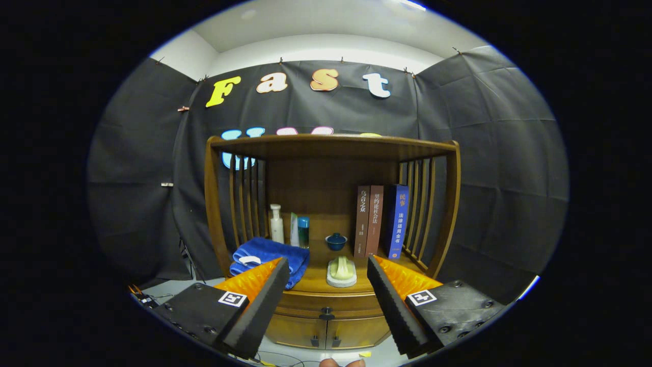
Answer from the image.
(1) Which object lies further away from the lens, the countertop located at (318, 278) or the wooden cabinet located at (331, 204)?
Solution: the wooden cabinet
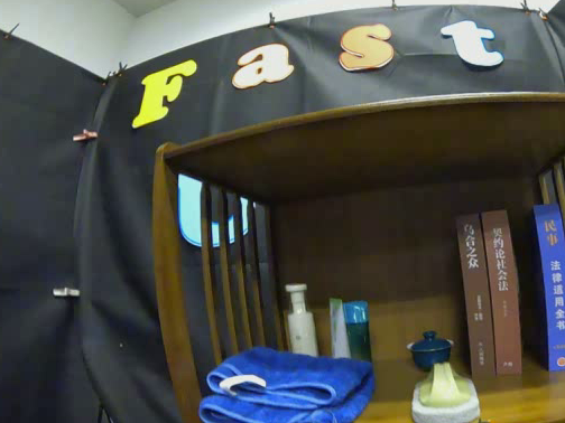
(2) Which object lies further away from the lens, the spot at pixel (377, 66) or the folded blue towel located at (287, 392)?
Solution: the spot at pixel (377, 66)
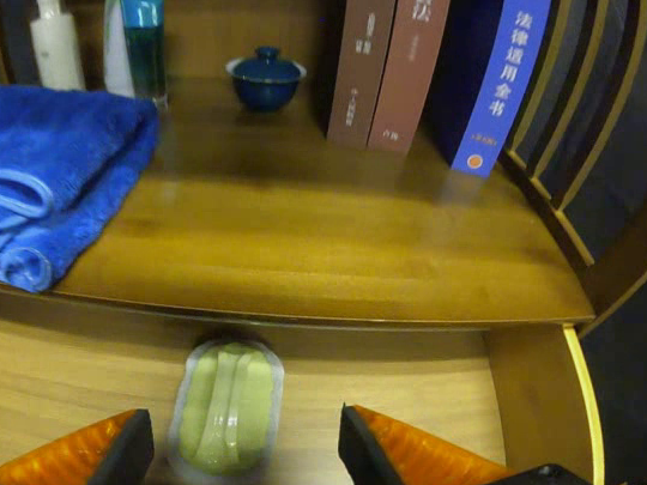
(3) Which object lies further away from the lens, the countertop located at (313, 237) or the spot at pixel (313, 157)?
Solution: the spot at pixel (313, 157)
